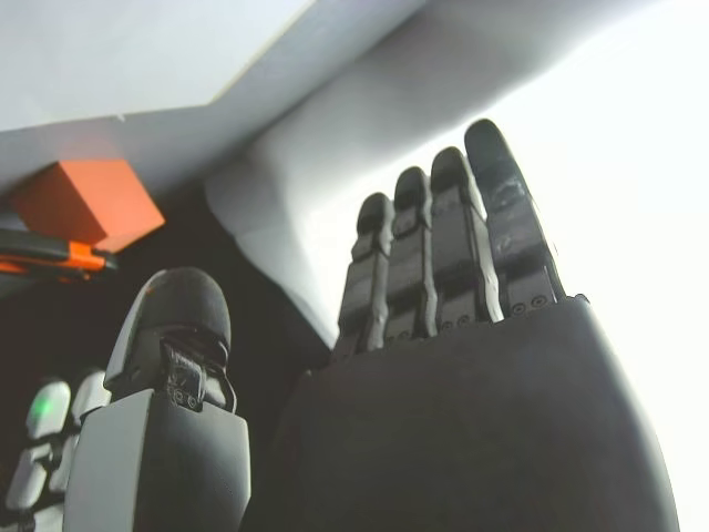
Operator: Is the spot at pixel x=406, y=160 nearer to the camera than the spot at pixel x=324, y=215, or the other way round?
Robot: The spot at pixel x=406, y=160
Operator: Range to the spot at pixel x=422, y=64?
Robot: 34.6 cm
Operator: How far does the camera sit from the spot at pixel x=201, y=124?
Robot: 30.7 cm
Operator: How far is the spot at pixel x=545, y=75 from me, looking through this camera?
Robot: 31.1 cm
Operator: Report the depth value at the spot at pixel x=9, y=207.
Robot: 25.7 cm
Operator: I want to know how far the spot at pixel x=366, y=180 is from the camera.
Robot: 41.2 cm
